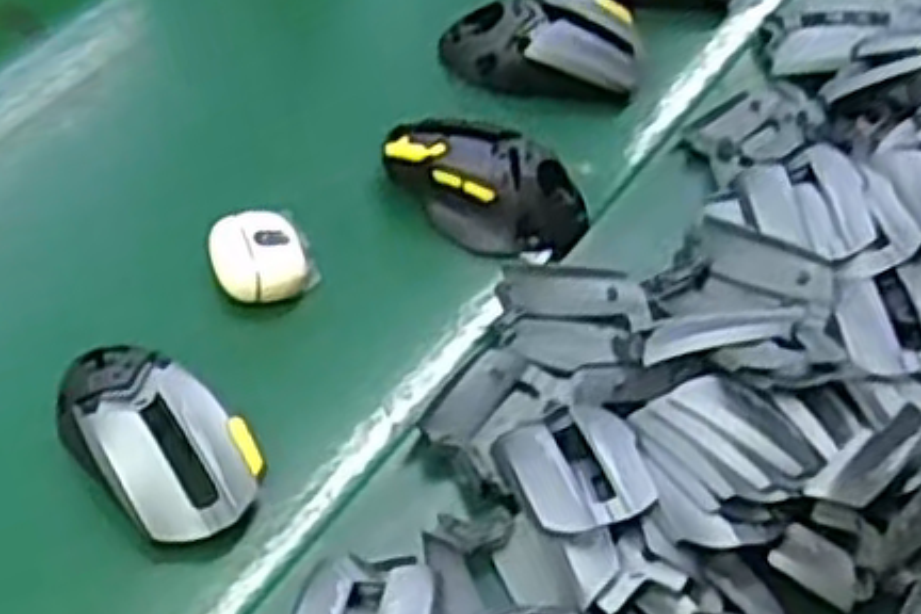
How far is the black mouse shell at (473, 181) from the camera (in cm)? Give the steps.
Edge pixels: (383, 168), (589, 214)
Actual size: about 11.3 cm
Apparent size = sqrt((589 - 383)^2 + (214 - 168)^2) = 211 px
Focal length: about 1300 px
Distance from the camera = focal length * actual size / apparent size = 1300 * 11.3 / 211 = 69.6 cm
